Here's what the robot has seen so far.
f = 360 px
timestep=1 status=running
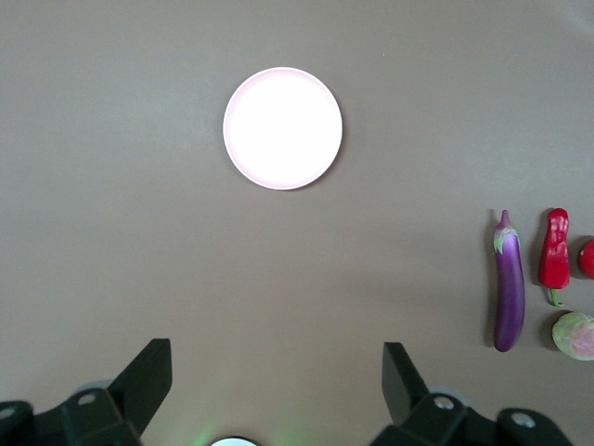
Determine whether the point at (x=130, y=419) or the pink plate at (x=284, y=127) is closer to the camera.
point at (x=130, y=419)
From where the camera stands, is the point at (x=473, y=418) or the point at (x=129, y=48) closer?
point at (x=473, y=418)
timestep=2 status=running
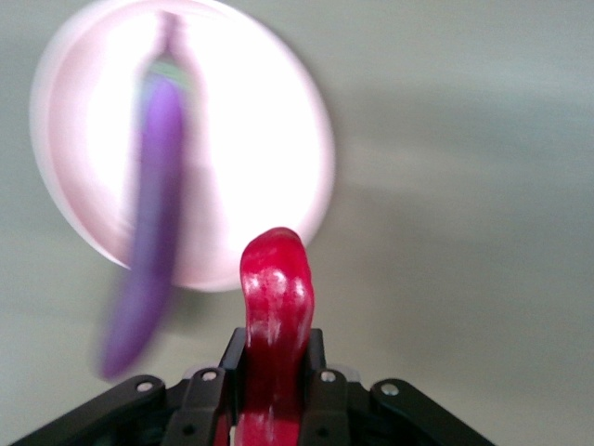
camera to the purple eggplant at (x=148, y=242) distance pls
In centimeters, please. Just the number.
22.2
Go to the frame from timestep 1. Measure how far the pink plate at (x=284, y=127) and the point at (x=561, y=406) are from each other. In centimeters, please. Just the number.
72.2
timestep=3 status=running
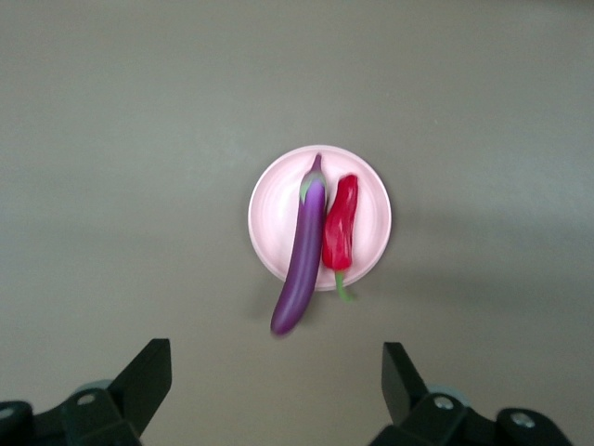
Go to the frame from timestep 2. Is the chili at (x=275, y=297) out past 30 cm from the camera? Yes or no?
no
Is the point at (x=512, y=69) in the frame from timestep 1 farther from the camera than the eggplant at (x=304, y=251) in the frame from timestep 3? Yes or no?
yes
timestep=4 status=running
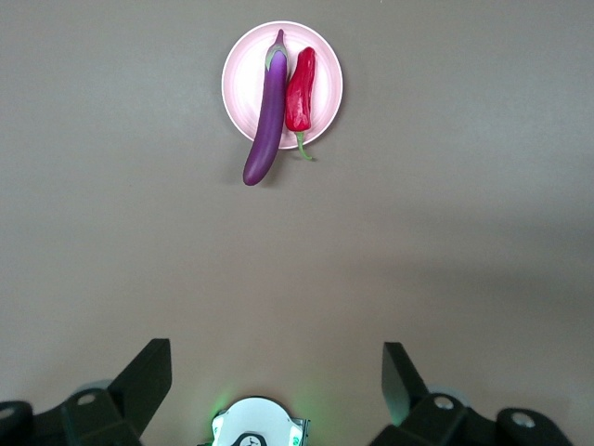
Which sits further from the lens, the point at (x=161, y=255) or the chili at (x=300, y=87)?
point at (x=161, y=255)
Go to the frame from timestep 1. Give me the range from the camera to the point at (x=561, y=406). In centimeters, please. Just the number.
66.8
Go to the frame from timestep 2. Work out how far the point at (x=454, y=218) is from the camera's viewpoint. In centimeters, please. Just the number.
26.1
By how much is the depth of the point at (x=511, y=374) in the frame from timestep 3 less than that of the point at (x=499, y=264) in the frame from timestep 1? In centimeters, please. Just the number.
9.2
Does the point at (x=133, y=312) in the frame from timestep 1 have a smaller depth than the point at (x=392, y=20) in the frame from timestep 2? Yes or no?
no
